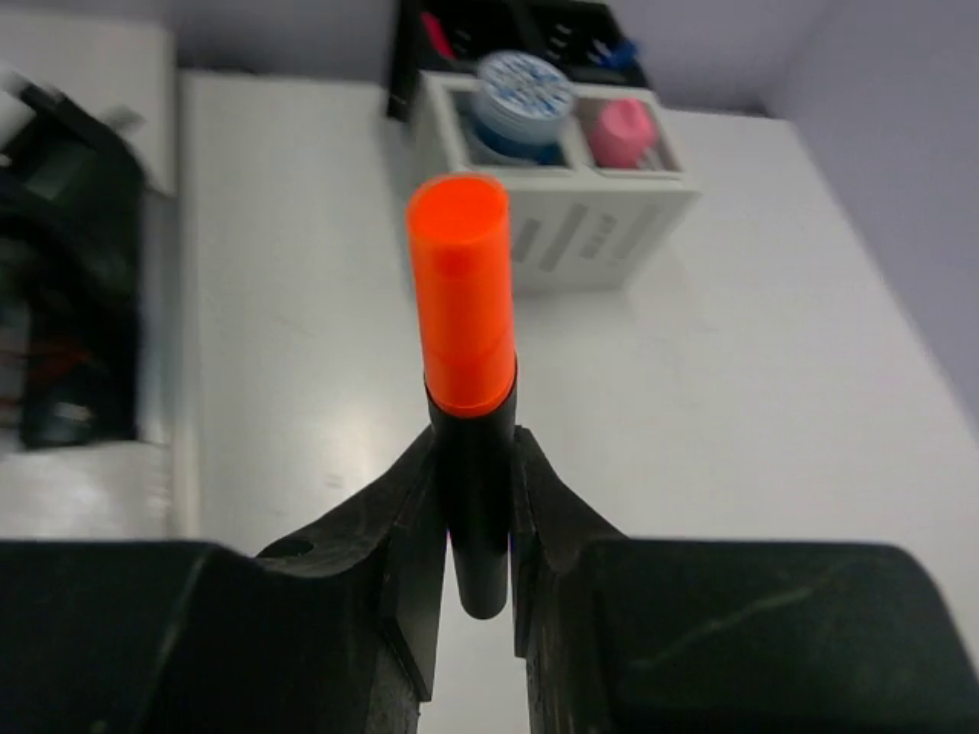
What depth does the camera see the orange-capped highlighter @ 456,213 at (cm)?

Approx. 8.8 cm

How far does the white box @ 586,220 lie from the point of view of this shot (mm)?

Approx. 440 mm

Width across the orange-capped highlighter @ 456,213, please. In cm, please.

Approx. 1.5 cm

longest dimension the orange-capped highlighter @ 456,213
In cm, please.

Approx. 4.1 cm

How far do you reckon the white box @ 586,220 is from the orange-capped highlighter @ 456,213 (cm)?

Approx. 36.7 cm

